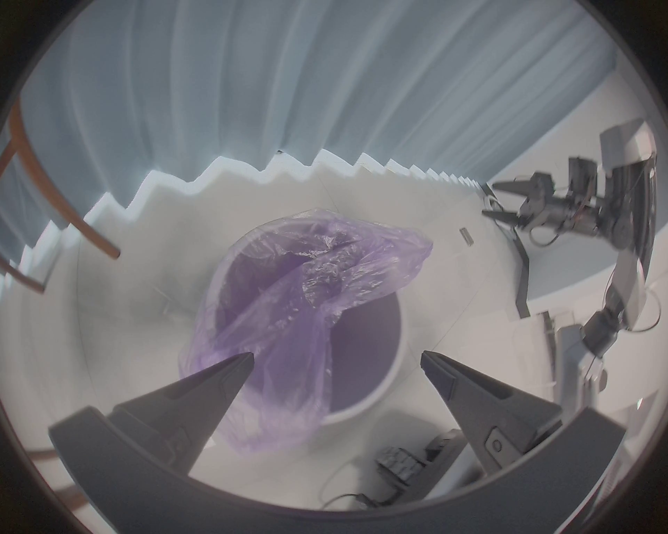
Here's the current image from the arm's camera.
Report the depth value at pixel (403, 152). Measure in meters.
approx. 0.740 m

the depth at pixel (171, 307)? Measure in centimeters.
approx. 29.4 cm

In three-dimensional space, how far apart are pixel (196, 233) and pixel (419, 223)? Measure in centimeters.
approx. 79.2 cm

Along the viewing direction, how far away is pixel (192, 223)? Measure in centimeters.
approx. 37.3 cm

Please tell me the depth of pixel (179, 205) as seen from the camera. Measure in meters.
approx. 0.370 m

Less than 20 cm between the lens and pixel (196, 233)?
no

